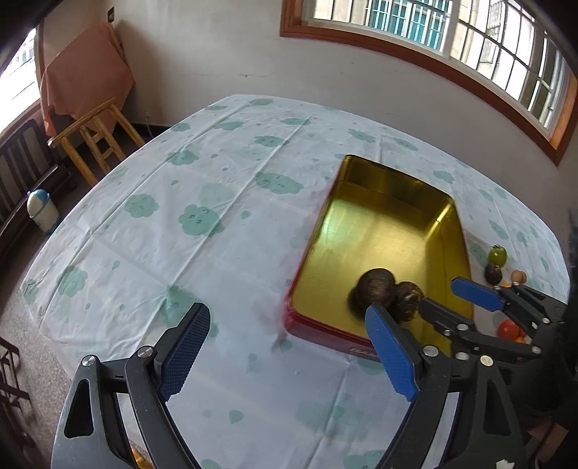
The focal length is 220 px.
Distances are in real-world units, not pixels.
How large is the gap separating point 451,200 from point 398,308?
18.4 centimetres

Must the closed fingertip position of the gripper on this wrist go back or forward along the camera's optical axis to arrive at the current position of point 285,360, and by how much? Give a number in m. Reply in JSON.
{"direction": "forward", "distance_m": 0.034}

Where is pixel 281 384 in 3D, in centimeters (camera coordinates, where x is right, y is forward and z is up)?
(-0.5, 15.3, -11.0)

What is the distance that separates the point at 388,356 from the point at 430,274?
19.4 centimetres

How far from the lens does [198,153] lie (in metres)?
0.335

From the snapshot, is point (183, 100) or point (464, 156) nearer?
point (464, 156)

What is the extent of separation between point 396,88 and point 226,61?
89.3cm

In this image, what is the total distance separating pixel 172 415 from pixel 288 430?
9.5 centimetres

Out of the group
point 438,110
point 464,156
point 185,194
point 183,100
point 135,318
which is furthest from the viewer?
point 183,100

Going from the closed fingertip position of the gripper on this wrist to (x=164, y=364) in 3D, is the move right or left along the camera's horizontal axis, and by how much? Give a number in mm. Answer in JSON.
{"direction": "left", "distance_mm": 43}

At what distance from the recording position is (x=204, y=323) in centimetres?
9.9

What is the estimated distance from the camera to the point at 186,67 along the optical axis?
0.969m

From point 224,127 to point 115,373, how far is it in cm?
45.7

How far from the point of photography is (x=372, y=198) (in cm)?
29.1

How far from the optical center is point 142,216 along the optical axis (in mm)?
245

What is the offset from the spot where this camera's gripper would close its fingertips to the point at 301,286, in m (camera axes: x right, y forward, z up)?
(0.014, 0.075, -0.004)

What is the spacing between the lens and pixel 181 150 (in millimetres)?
342

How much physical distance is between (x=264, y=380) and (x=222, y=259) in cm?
12.3

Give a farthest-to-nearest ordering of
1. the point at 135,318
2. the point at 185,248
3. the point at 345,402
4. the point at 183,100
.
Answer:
the point at 183,100
the point at 185,248
the point at 135,318
the point at 345,402

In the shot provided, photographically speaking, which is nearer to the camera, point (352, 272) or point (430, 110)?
point (352, 272)

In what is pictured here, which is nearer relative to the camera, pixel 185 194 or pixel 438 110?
pixel 185 194

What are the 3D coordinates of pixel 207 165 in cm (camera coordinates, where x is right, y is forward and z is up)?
(-12.3, 31.4, 12.4)

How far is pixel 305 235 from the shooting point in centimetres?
24.5

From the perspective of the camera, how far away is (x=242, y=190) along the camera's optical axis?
0.283 m

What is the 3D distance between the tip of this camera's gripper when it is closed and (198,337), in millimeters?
57

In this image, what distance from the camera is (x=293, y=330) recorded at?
6.63 inches

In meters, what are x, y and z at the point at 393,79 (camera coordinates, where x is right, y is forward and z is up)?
(0.445, 0.657, 0.695)
